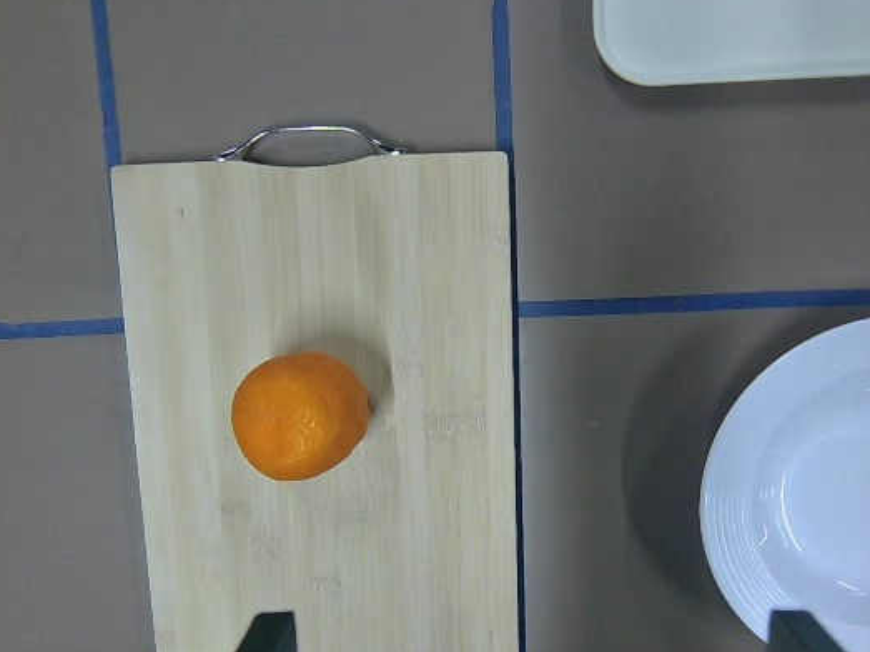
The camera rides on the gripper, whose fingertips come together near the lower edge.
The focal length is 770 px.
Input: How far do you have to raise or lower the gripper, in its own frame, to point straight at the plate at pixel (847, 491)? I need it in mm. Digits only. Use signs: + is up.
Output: -63
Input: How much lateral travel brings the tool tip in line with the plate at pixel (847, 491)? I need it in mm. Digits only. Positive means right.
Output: 221
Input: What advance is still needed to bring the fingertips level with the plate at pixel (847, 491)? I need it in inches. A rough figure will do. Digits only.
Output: 12
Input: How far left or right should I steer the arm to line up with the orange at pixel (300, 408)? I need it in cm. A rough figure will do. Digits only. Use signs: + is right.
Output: -10
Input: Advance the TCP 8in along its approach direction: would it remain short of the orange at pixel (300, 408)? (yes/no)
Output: yes
